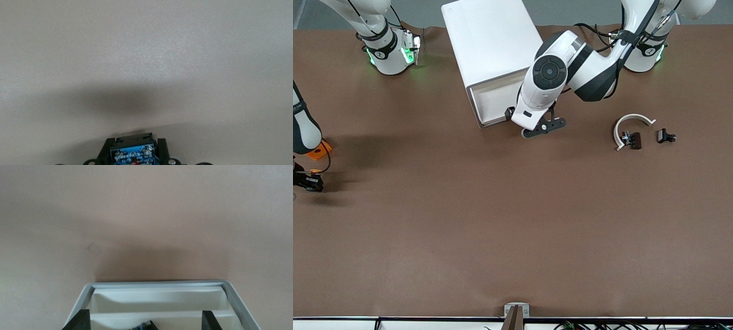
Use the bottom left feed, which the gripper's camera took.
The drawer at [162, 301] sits 21.4 cm from the gripper's fingertips.
